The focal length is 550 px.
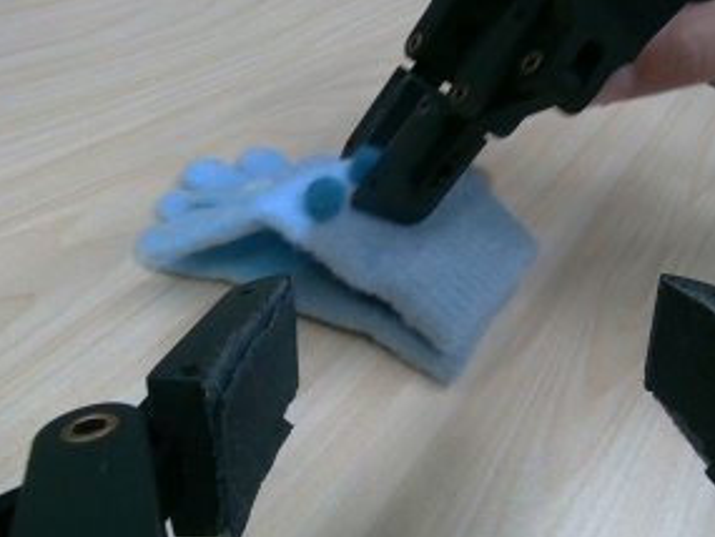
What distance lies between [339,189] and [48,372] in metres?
0.10

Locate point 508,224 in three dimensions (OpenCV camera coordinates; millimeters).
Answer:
(54, -16, 190)

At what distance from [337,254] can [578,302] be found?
0.11 metres

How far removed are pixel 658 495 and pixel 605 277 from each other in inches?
3.76

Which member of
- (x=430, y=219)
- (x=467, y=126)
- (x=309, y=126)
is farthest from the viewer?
(x=309, y=126)

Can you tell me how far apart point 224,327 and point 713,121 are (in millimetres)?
378

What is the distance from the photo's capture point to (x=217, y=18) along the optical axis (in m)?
0.33

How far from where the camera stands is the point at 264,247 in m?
0.20

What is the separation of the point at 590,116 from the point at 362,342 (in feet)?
0.73

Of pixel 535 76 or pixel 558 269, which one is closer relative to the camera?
pixel 535 76

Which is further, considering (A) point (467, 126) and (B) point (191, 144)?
(B) point (191, 144)

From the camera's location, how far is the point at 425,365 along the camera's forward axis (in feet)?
0.58

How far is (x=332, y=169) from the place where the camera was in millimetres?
169

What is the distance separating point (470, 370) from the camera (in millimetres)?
189

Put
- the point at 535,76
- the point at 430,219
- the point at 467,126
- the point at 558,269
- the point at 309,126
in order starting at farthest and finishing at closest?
the point at 309,126
the point at 558,269
the point at 430,219
the point at 467,126
the point at 535,76

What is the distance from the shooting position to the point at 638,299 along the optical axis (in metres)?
0.22

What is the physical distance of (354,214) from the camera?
0.545ft

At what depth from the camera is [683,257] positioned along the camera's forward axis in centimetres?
24.4

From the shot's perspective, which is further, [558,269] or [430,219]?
[558,269]

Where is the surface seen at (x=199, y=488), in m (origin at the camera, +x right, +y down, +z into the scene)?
(-0.020, 0.028, 0.073)

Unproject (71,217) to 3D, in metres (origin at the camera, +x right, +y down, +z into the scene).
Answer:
(-0.104, -0.019, 0.214)

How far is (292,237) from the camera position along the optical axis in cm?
16.2

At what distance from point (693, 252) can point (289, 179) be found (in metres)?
0.20
